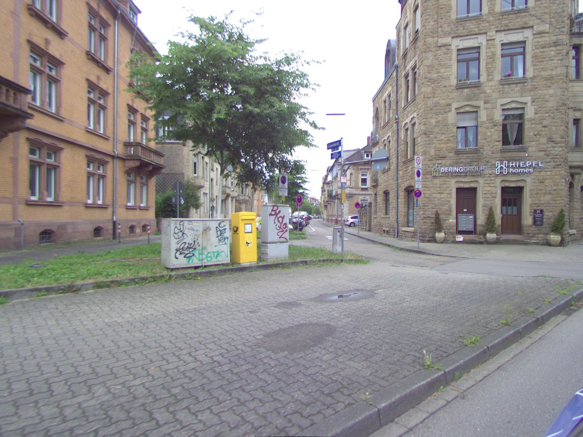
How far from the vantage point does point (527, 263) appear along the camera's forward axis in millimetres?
12214

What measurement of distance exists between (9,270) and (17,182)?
8715mm

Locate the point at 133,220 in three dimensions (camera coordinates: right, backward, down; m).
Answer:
(-10.14, -23.34, 0.09)

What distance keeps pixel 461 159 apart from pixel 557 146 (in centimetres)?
453

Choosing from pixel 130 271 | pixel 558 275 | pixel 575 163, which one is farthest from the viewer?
pixel 575 163

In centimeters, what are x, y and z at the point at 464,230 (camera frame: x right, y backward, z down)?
(988, -2049, 65)

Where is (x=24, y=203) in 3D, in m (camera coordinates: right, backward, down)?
(-10.38, -14.23, -0.58)

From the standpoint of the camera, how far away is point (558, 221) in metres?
18.1

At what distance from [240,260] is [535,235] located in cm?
1739

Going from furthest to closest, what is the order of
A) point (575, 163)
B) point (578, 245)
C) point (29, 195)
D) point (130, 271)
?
point (575, 163) > point (578, 245) > point (29, 195) > point (130, 271)

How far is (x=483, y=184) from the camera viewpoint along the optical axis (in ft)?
64.5

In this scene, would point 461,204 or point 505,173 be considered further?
point 461,204

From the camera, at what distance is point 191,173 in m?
37.2

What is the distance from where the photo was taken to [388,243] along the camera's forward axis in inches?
810

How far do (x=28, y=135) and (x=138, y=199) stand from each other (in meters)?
10.1

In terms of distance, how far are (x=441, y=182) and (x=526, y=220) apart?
15.4 feet

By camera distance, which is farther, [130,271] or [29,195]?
[29,195]

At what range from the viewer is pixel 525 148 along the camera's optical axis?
18.9 metres

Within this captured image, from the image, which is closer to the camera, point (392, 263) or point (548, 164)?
point (392, 263)

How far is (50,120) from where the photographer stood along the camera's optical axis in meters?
15.7

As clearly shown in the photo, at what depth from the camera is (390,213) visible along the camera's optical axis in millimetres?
27241

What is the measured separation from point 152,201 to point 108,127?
1134 cm

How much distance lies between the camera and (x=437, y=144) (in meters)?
20.4
